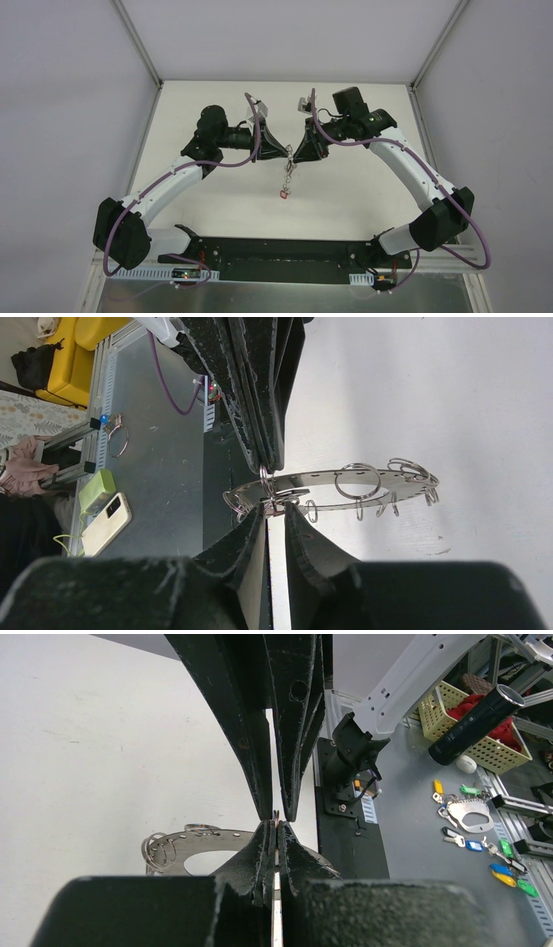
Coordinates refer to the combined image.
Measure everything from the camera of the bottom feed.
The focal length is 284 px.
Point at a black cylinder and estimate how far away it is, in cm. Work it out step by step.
Location: (477, 725)
Opposite edges: (467, 714), (484, 736)
Size in the image = √((484 - 467)² + (736 - 714)²) = 28 px
True size ≈ 6.6 cm
Depth = focal length · true size / size in the image = 284 · 6.6 / 28 = 66.9 cm
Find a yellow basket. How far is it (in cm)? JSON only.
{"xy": [455, 702], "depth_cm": 86.9}
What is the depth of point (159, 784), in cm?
44.7
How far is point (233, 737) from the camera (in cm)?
14.6
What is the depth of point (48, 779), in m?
0.40
